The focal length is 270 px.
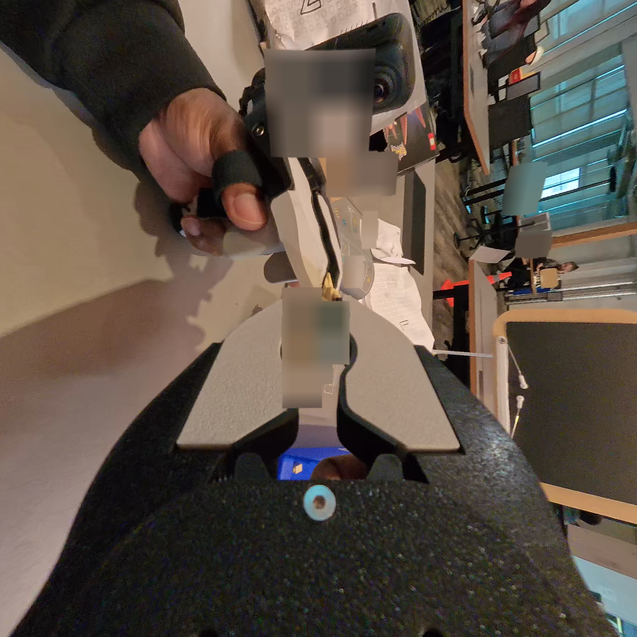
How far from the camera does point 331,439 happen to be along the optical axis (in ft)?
1.22

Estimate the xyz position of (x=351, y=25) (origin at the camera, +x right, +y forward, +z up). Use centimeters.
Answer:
(3.7, 30.6, 33.5)

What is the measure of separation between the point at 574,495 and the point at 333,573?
0.62 meters

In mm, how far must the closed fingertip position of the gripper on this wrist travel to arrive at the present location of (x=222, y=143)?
110

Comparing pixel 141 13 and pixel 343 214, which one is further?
pixel 343 214

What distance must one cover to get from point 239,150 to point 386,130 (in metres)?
0.33

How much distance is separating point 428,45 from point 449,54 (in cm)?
40.7

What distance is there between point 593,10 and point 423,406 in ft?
26.15

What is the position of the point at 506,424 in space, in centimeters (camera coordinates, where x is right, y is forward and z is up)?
(34.2, 48.7, -19.4)

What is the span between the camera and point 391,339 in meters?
0.10

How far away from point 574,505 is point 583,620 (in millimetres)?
596

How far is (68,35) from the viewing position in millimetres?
151

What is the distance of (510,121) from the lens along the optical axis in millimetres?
2703

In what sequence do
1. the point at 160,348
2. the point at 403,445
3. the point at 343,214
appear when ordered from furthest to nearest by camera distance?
1. the point at 343,214
2. the point at 160,348
3. the point at 403,445

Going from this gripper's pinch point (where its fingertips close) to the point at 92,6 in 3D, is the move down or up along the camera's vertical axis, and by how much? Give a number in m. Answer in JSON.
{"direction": "up", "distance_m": 0.163}

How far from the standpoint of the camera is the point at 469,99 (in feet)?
6.51

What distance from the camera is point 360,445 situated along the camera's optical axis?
72 millimetres

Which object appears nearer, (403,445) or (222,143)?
(403,445)

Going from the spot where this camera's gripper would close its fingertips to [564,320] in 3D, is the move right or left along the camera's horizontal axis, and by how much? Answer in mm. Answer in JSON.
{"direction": "right", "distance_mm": 475}

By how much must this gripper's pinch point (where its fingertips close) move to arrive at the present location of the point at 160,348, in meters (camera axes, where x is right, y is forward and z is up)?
(-0.131, 0.077, -0.035)

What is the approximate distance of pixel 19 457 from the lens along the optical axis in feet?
0.53

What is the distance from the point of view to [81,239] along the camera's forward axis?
7.40 inches

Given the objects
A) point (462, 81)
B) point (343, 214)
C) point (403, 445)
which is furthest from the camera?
point (462, 81)

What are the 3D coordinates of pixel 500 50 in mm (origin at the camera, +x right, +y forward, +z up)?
(1634, 2400, 2408)

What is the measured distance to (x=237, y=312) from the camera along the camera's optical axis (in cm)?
27.6

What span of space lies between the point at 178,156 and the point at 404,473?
0.715 ft

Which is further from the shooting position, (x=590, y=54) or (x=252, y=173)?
(x=590, y=54)
